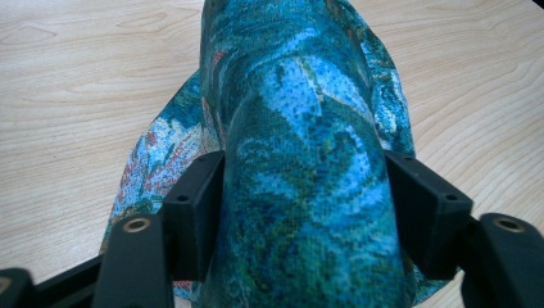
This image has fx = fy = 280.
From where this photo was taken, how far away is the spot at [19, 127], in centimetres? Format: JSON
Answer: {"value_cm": 15.0}
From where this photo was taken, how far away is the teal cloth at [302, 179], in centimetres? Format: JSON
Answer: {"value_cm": 5.4}
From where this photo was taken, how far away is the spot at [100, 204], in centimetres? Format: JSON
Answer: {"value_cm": 13.9}
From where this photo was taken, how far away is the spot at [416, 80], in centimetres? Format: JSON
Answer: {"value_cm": 22.4}
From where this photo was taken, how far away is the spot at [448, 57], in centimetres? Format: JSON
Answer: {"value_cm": 24.6}
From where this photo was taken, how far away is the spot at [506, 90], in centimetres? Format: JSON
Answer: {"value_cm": 23.7}
